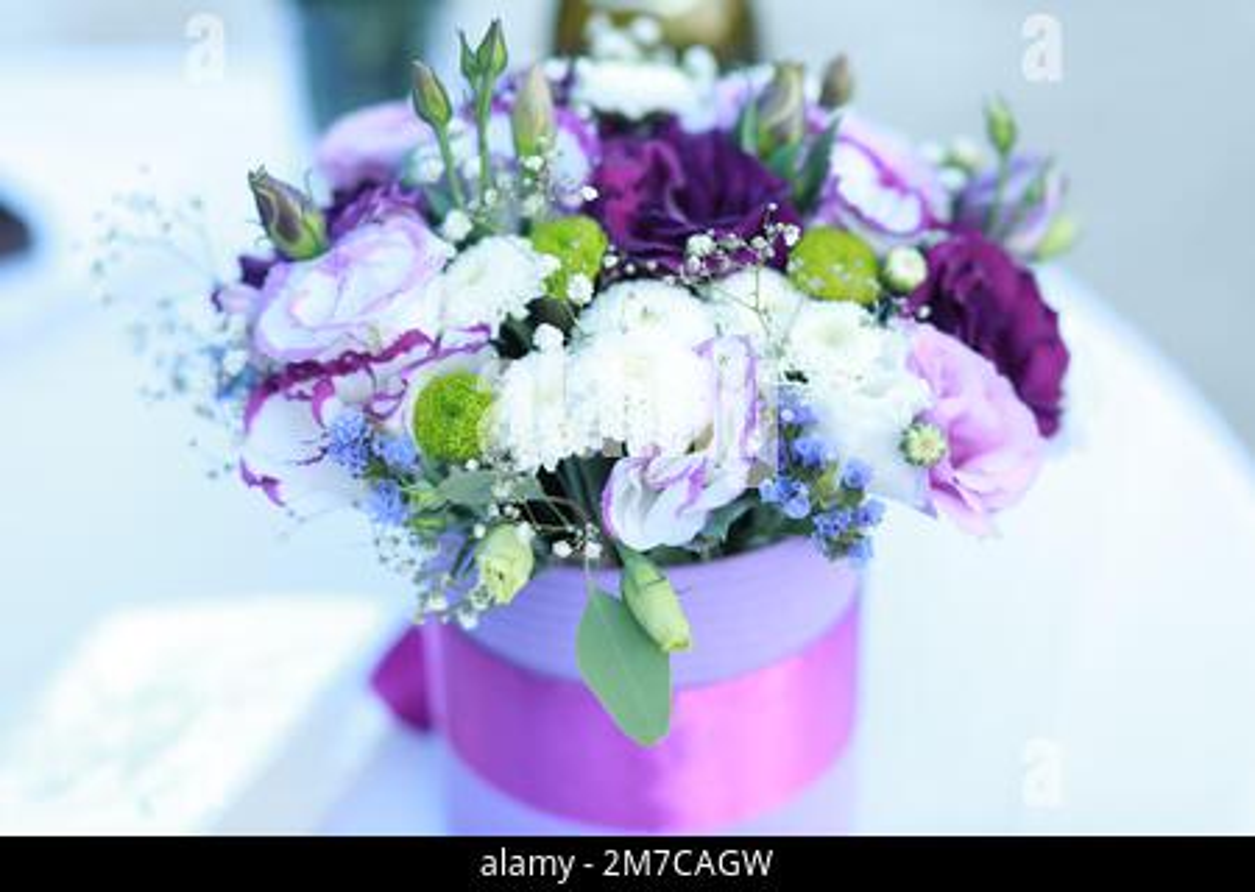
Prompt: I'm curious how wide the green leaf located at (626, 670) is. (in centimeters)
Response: 2.4 cm

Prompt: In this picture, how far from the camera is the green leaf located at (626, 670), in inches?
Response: 30.7 in

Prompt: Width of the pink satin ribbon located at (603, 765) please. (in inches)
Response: 1.9 in

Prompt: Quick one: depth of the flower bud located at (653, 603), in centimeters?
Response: 76.4 cm

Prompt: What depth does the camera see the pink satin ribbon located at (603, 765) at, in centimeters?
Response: 86.7 cm

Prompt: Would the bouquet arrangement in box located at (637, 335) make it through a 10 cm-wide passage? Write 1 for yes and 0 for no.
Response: 0

